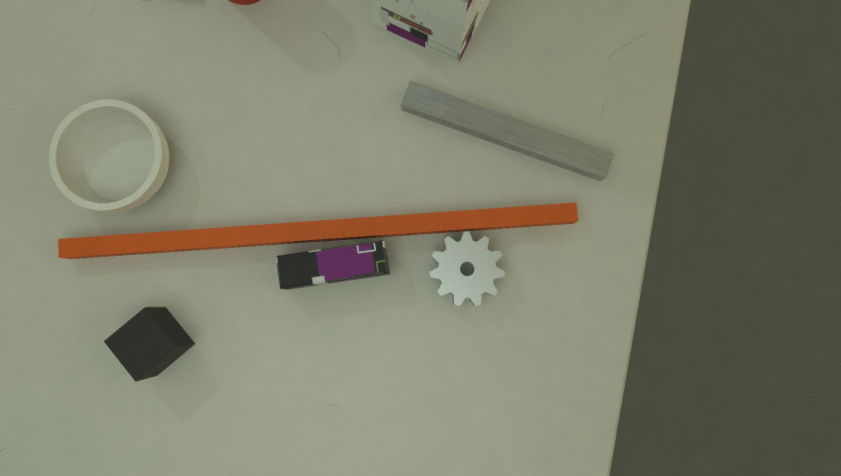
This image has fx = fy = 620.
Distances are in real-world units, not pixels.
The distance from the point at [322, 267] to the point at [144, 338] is 10 centimetres.
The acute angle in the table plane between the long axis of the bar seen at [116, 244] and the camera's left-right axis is 4 degrees.
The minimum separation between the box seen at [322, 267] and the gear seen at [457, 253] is 2 centimetres.
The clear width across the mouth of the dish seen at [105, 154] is 5 centimetres.
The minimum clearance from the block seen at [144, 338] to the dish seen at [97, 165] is 5 centimetres.
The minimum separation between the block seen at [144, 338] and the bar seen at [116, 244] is 3 centimetres.
